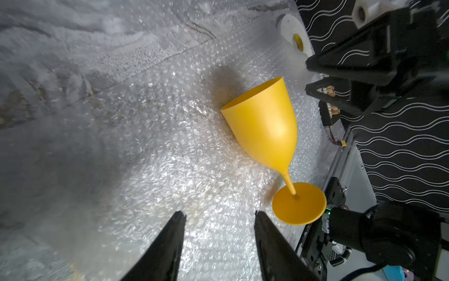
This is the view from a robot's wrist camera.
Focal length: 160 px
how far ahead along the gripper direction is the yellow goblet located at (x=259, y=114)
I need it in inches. 3.9 in
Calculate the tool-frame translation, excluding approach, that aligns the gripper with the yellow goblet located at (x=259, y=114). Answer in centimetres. Right 4.1 cm, up 2.9 cm
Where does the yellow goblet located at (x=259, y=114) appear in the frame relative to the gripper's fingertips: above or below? Above
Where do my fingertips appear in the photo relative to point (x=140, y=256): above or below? Above
